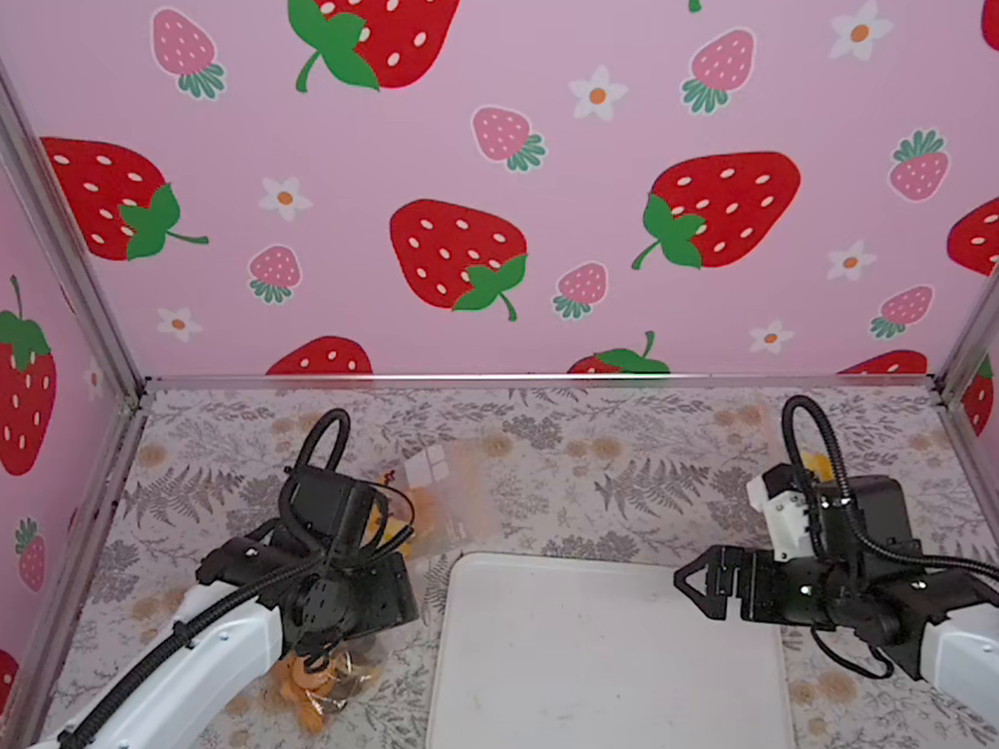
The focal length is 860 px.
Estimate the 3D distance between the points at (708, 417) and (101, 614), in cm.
82.1
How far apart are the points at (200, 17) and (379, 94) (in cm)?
19.4
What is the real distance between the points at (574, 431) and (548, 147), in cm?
37.5
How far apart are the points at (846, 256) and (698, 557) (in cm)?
54.8
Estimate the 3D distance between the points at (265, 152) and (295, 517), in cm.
54.0
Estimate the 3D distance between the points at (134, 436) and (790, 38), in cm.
95.1
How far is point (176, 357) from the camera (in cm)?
123.7
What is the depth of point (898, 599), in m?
0.626
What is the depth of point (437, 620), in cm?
99.3
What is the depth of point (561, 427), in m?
1.190
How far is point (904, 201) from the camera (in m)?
1.062
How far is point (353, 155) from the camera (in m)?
1.009
